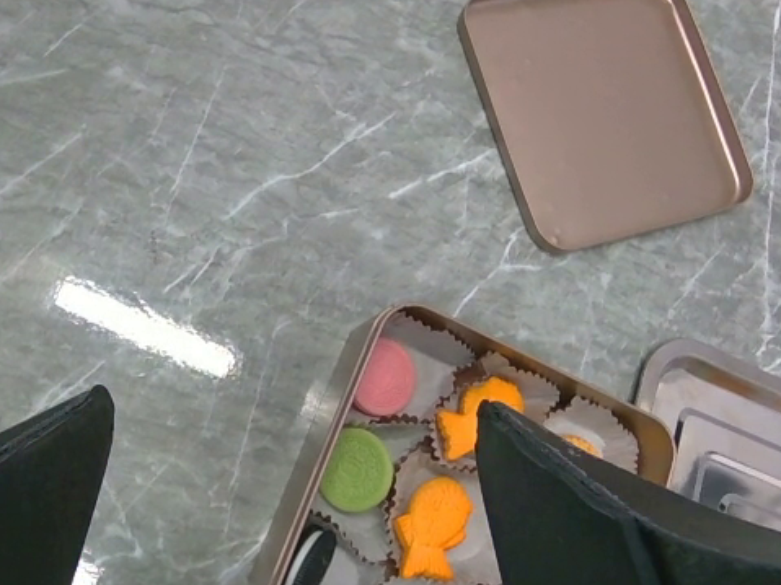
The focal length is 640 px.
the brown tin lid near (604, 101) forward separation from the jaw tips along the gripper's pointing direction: 33.0 cm
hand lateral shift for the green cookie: right: 2.6 cm
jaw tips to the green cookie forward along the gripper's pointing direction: 7.5 cm
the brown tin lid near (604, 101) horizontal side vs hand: right
